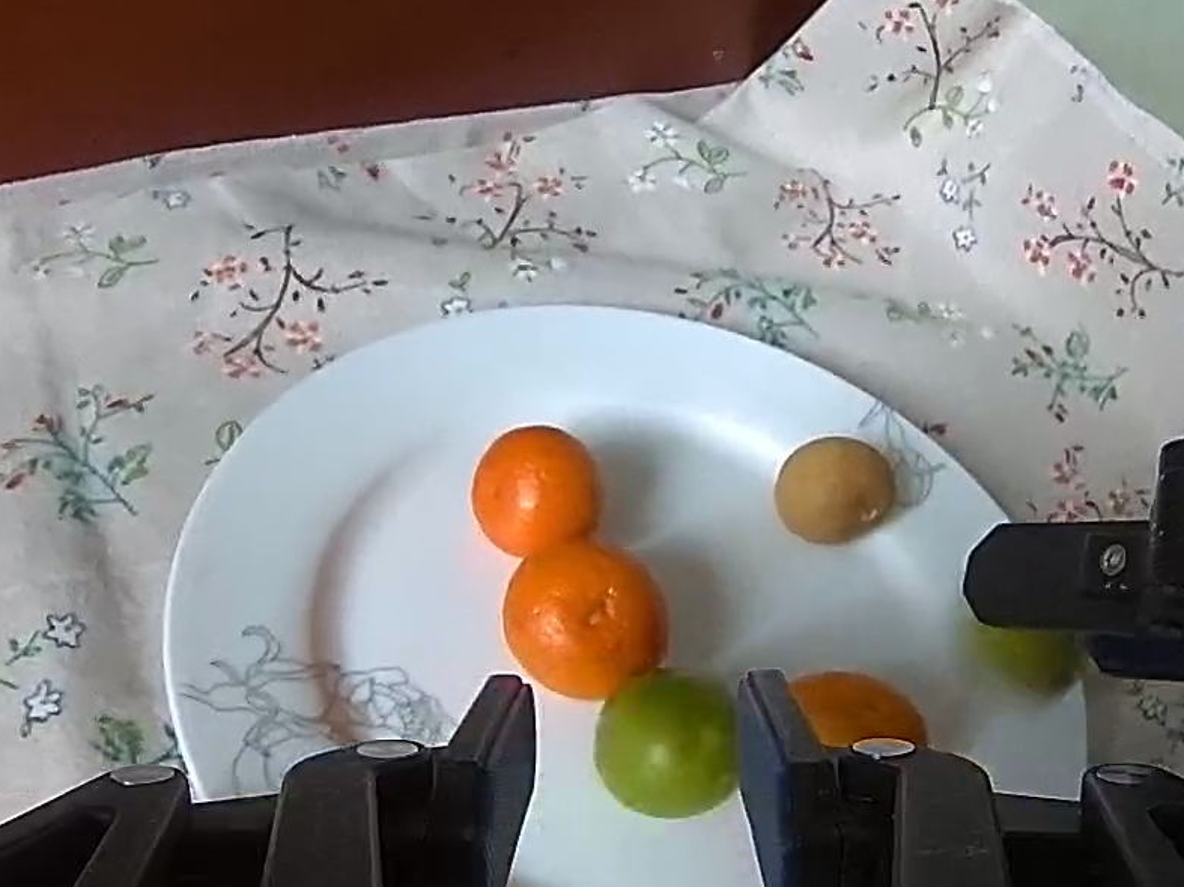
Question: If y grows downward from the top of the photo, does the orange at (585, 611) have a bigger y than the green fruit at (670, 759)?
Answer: No

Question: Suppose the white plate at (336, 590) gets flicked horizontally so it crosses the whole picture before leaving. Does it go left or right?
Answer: Right

